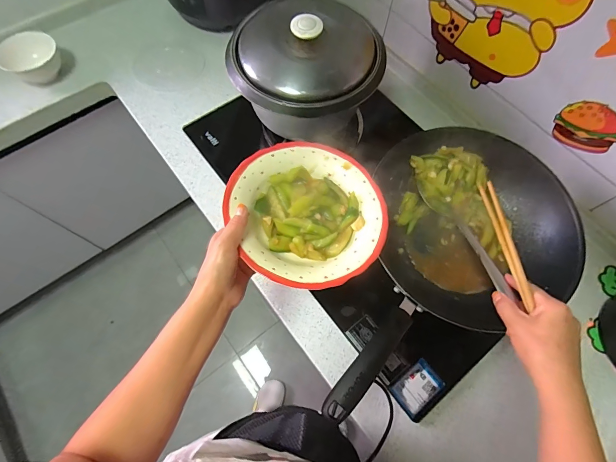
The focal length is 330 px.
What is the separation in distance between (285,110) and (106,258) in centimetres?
125.4

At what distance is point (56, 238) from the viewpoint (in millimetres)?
1232

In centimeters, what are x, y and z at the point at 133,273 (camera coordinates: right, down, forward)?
(-80.4, 19.8, 149.8)

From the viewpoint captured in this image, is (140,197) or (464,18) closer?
(464,18)

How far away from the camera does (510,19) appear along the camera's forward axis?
0.56 meters

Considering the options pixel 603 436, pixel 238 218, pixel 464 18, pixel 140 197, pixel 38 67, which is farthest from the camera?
pixel 140 197

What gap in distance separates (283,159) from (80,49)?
0.94 meters

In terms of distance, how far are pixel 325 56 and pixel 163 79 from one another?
46.1 centimetres

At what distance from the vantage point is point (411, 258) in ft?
1.85

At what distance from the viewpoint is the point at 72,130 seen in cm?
107.3

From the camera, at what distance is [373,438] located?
0.52 m

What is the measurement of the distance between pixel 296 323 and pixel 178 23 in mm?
865

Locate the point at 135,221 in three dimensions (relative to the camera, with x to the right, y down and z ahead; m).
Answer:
(-0.766, -0.041, 1.444)

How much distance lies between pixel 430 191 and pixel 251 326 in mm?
1106

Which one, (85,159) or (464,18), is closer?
(464,18)

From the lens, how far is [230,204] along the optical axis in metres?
0.40

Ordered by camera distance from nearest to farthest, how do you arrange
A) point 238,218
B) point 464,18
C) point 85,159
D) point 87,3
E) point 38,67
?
1. point 238,218
2. point 464,18
3. point 38,67
4. point 87,3
5. point 85,159

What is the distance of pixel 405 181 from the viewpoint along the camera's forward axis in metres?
0.58

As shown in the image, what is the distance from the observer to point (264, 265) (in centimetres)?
37.8

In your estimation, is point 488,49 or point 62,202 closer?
point 488,49

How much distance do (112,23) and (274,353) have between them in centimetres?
129.3

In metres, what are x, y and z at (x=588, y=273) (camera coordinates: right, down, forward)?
(0.553, 0.084, 0.642)

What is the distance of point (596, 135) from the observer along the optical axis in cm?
56.1
